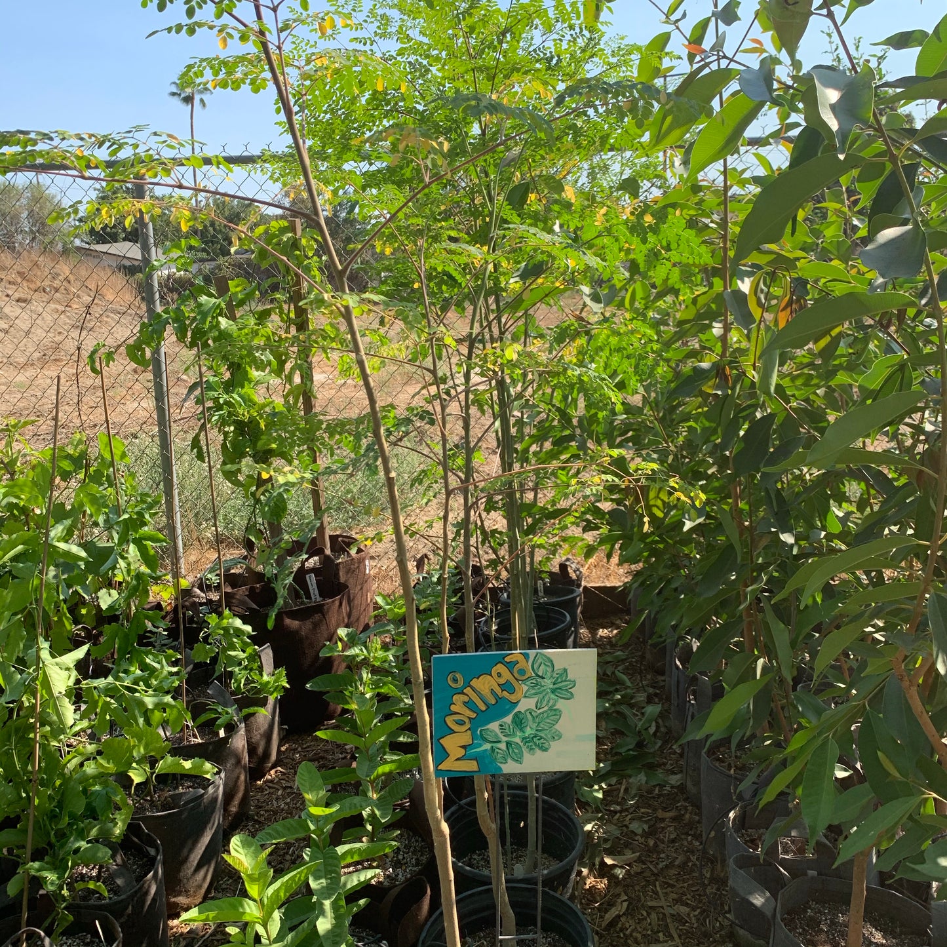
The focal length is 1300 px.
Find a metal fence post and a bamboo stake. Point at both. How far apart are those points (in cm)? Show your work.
Metal fence post: pixel (160, 385), depth ≈ 495.2 cm
Bamboo stake: pixel (38, 663), depth ≈ 278.1 cm
Offset in the image plane ≈ 78.5 cm
Depth offset = 495.2 - 278.1 = 217.1 cm
Total distance = √(offset in the image plane² + depth offset²) = √(78.5² + 217.1²) = 230.9 cm
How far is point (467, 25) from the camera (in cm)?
297.1
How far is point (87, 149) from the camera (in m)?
2.31
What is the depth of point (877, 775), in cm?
228.3
